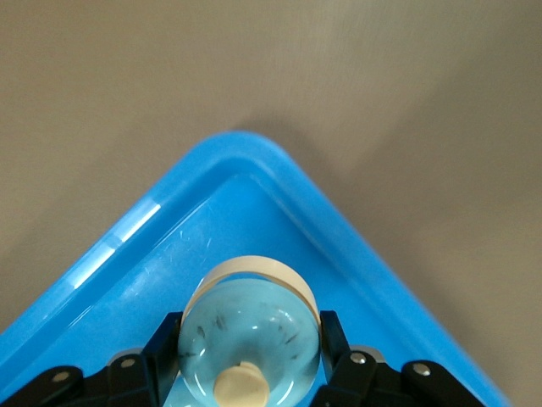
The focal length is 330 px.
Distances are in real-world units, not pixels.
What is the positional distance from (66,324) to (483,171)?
287 mm

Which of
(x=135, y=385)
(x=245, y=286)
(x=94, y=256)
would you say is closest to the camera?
(x=135, y=385)

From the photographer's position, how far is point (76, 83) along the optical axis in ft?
0.655

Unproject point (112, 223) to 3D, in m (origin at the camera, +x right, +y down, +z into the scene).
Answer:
(-0.106, 0.012, 0.214)

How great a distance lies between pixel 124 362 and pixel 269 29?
0.596 feet

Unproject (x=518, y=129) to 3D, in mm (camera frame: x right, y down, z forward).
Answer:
(147, -45, 194)

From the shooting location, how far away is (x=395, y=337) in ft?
0.722

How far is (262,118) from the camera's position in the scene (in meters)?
0.199

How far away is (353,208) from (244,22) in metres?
0.129

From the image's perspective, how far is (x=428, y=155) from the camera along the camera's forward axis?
0.654 ft

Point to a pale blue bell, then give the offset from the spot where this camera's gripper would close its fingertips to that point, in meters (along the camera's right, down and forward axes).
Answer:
(250, 335), offset (0.003, -0.015, -0.050)

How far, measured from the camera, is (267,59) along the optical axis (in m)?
0.193

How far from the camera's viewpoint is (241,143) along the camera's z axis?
17.1 cm

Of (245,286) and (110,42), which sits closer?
(245,286)

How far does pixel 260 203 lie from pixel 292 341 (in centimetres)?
10.4

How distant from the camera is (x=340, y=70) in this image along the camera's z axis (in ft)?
0.632

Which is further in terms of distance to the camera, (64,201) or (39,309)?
(64,201)

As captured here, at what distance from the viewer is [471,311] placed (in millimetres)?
216
